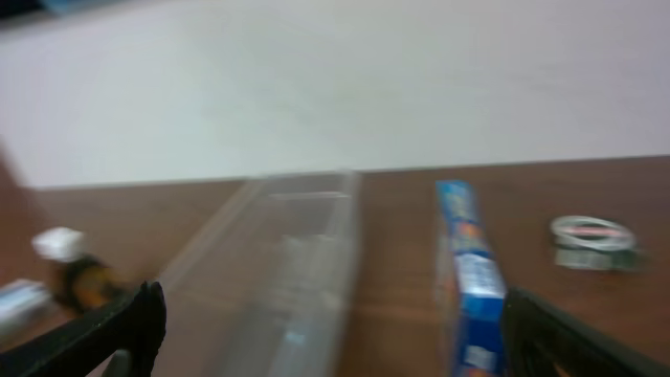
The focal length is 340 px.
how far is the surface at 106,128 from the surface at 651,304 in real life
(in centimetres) About 93.3 centimetres apart.
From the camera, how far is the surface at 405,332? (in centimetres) It's roughly 30.7 centimetres from the lens.
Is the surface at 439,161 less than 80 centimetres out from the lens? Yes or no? Yes.
